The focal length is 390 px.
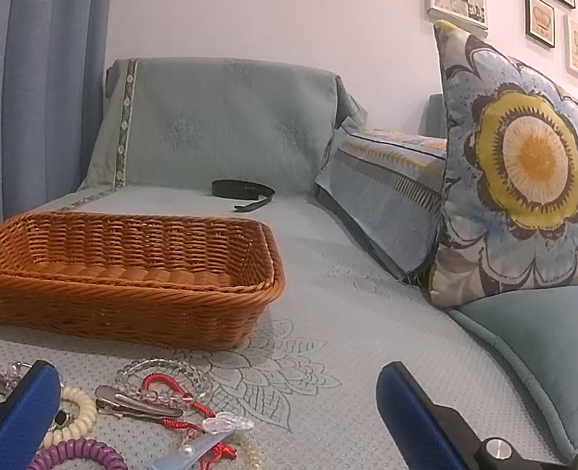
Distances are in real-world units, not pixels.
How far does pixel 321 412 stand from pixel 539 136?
1.348 ft

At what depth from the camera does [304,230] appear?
0.77 meters

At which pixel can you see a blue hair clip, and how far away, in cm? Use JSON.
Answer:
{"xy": [176, 462], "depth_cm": 17.3}

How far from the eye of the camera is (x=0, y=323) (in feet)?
0.85

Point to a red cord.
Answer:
[225, 452]

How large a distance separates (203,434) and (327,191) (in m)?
0.95

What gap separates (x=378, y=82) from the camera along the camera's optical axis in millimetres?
1396

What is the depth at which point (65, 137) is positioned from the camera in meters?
1.06

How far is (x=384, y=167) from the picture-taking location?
2.581 ft

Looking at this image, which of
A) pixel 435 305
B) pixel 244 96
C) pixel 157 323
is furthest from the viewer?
pixel 244 96

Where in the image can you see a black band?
(244, 189)

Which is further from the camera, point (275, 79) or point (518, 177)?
point (275, 79)

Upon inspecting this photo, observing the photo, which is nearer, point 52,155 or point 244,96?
point 52,155

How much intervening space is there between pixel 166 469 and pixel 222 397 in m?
0.07

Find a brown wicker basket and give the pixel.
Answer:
(116, 279)

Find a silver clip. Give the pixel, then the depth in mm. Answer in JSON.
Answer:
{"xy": [132, 406], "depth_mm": 202}

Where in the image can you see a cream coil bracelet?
(75,413)

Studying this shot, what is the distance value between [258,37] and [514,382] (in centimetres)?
135.8

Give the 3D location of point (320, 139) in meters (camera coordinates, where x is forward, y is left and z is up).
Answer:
(1.231, -0.108, 0.311)

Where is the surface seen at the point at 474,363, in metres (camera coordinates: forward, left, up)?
(0.348, -0.196, -0.125)

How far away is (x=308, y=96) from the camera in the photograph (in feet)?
4.05

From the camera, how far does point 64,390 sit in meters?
0.20

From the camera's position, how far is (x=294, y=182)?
4.002ft
